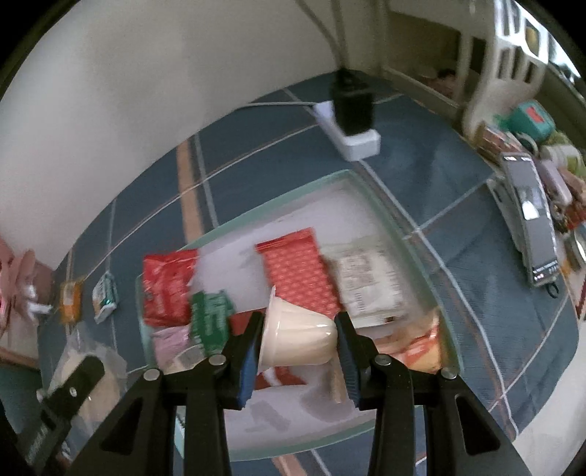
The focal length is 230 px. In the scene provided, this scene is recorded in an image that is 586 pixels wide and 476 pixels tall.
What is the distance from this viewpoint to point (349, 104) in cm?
19.7

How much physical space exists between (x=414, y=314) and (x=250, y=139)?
1.094 feet

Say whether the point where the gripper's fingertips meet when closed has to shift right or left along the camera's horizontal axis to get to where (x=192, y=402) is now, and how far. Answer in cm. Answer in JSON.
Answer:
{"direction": "left", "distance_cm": 3.4}

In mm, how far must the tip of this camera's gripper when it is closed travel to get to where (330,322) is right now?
24

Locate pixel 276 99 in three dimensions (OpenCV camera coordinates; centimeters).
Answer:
(-3.9, -30.6, 35.6)

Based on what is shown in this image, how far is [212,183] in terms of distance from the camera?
0.302 metres

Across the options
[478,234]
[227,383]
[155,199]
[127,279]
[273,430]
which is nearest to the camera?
[227,383]

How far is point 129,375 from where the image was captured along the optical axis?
22.2 cm

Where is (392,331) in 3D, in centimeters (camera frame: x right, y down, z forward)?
(8.5, 6.6, 18.1)

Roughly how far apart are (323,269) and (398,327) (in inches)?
3.50

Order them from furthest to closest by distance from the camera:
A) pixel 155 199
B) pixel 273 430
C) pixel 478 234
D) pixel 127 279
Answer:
pixel 155 199 → pixel 127 279 → pixel 478 234 → pixel 273 430

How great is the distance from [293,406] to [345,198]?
0.223m

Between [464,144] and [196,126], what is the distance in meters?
0.487

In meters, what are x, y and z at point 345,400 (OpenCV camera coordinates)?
(0.044, 0.130, 0.172)

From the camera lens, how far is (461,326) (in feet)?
0.555

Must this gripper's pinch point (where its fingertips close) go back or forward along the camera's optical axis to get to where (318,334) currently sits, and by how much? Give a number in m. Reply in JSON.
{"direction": "back", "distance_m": 0.024}

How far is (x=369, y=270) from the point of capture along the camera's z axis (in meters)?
0.191

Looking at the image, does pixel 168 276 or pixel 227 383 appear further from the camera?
pixel 168 276

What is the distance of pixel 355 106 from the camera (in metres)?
0.199

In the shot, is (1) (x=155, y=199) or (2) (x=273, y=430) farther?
(1) (x=155, y=199)

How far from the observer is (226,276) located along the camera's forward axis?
0.240 m

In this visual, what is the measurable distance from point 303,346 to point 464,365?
178 mm

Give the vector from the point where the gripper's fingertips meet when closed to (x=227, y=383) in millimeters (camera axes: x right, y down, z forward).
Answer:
(-26, 9, -59)

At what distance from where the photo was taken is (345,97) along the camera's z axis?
18.8 cm

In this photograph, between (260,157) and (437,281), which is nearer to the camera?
(437,281)

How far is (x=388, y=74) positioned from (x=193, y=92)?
42.2cm

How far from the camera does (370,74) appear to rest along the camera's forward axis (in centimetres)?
37.6
